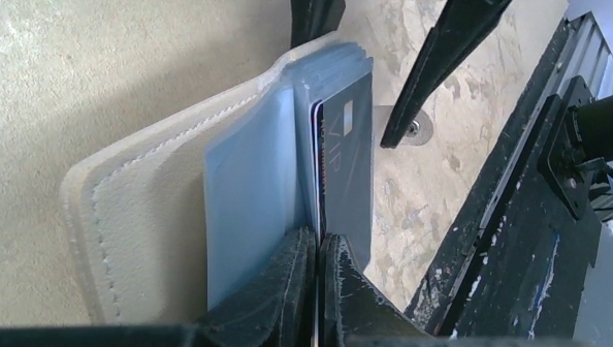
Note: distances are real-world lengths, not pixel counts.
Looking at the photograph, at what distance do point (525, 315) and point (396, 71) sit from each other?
19.1 cm

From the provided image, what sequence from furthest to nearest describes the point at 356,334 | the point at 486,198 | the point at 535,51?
the point at 535,51
the point at 486,198
the point at 356,334

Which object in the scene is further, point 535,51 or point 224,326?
point 535,51

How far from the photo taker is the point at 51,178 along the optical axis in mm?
152

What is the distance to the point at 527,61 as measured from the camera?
1.436 ft

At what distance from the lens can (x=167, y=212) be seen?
0.390ft

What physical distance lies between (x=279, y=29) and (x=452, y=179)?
0.502ft

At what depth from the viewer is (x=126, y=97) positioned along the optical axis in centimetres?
17.4

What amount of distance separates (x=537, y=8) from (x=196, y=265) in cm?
52.4

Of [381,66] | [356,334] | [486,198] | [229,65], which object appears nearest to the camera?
[356,334]

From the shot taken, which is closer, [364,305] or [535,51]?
[364,305]

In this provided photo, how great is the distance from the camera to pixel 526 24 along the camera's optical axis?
1.512ft

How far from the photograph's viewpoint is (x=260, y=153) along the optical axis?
12.5 centimetres

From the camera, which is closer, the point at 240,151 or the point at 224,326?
the point at 224,326

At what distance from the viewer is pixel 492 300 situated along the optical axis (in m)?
0.28

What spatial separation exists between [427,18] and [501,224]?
0.540 ft

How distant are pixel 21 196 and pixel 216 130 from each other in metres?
0.07

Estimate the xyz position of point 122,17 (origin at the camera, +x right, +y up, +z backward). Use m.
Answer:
(-0.073, 0.062, -0.181)

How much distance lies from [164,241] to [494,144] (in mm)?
301

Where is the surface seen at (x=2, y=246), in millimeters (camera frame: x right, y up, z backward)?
(-90, -22, -140)

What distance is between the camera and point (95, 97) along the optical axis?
16.7 centimetres

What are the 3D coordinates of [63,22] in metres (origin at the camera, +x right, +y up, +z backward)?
(-0.088, 0.055, -0.167)

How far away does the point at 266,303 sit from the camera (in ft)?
0.28
